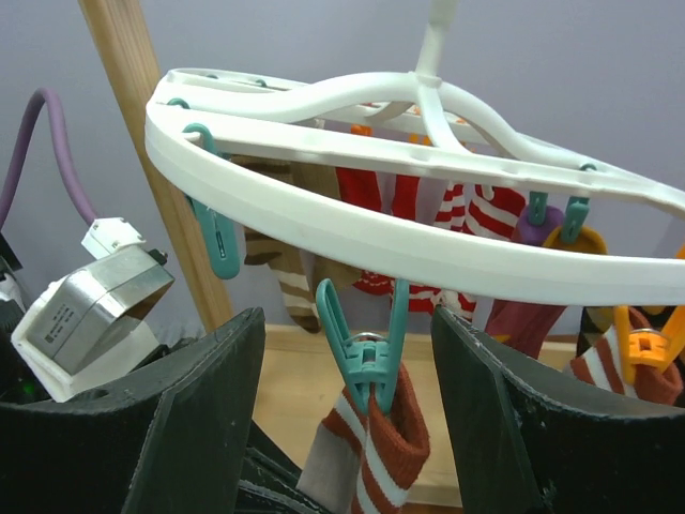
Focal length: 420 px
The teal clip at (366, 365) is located 2.2 cm from the end effector's fingertips.
